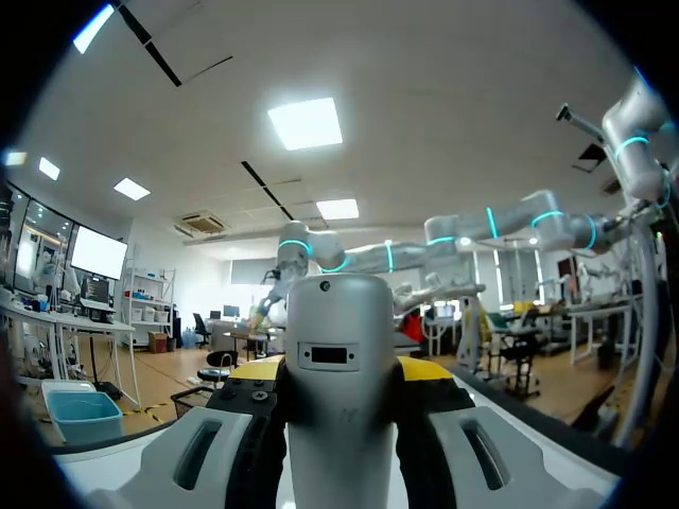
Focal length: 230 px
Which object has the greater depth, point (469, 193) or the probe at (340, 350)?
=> Point (469, 193).
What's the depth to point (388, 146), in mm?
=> 2154 millimetres.
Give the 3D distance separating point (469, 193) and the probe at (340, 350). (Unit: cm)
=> 357.0 centimetres.
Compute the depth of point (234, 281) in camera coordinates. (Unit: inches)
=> 208.8 inches.
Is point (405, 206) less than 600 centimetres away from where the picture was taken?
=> Yep.
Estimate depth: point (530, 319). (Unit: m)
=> 1.982 metres.
